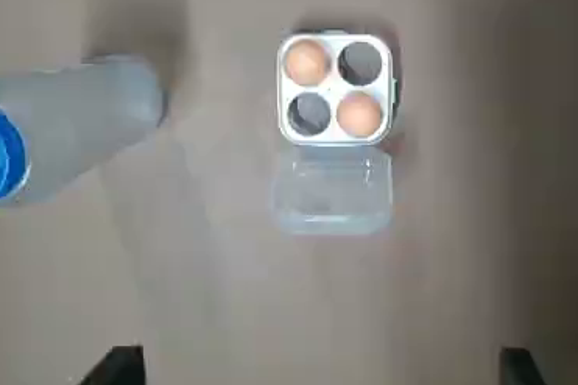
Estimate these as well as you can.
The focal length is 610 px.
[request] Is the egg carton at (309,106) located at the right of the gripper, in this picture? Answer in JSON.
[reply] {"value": false}
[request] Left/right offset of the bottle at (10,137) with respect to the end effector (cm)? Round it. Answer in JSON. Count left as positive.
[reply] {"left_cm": 20}
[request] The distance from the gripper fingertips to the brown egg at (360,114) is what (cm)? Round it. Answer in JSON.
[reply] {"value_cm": 40}
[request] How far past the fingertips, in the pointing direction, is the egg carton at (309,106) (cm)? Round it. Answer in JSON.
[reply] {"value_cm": 41}
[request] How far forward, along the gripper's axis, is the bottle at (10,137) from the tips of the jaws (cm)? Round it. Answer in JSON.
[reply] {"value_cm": 21}
